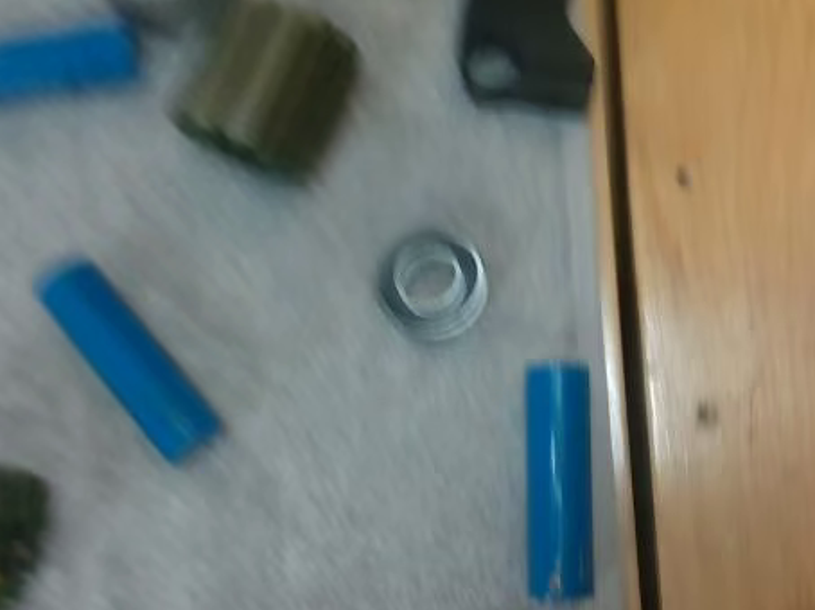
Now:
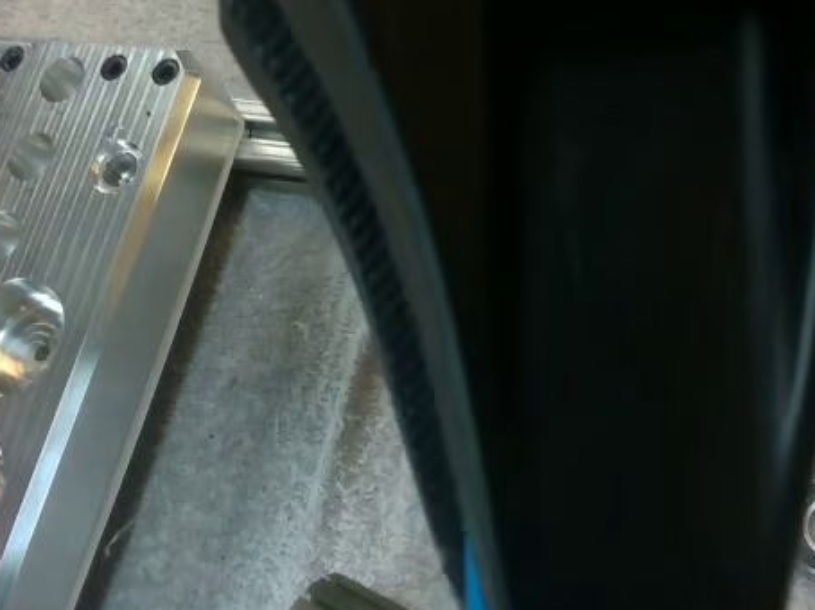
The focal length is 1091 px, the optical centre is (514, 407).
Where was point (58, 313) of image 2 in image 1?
out of view
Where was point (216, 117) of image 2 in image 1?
out of view
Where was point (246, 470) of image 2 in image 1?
out of view
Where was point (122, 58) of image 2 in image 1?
out of view
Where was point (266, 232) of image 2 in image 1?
out of view
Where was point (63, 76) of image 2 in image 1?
out of view
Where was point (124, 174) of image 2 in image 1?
out of view
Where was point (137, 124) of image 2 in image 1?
out of view
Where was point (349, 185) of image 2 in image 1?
moved
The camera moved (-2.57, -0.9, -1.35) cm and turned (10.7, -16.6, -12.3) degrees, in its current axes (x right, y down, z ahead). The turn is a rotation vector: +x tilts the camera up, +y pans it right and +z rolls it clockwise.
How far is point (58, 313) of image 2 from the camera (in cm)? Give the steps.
In image 1: out of view, so can't triangulate
Estimated depth ≈ 34.2 cm
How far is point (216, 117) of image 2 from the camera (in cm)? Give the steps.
In image 1: out of view, so can't triangulate
Estimated depth ≈ 37.1 cm
